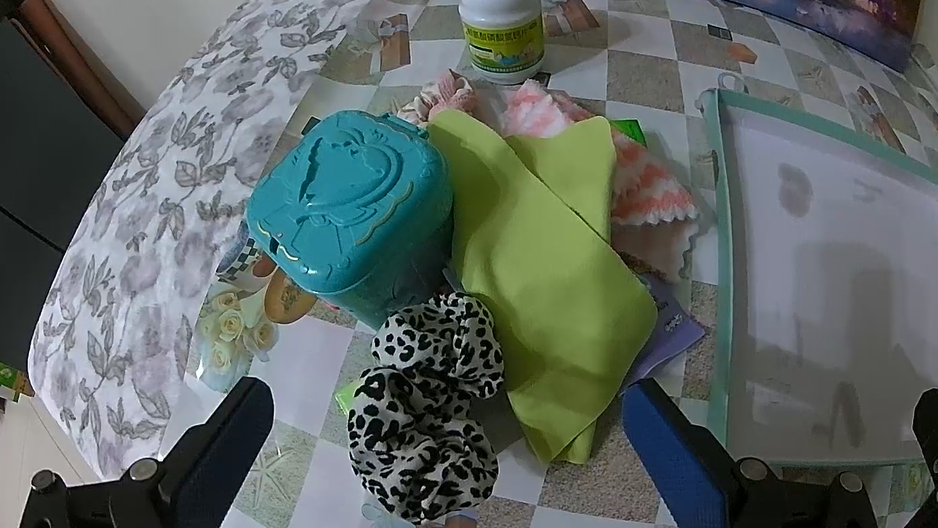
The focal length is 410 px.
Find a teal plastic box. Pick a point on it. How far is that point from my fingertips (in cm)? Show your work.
Where the fingertips would meet: pixel (444, 370), depth ≈ 13.1 cm
Teal plastic box: pixel (352, 215), depth ≈ 15.6 cm
Forward = object depth - fingertip depth = 15.6 - 13.1 = 2.5 cm
Right of the fingertips ≈ -3.6 cm
Down from the fingertips ≈ -5.3 cm
Distance = √(forward² + right² + down²) = √(2.5² + (-3.6)² + (-5.3)²) = 6.9 cm
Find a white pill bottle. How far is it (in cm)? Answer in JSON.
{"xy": [501, 3], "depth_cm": 22.6}
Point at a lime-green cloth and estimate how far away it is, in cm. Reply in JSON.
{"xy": [572, 312], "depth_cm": 16.4}
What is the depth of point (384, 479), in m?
0.133
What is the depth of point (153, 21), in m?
0.666
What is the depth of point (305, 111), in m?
0.308
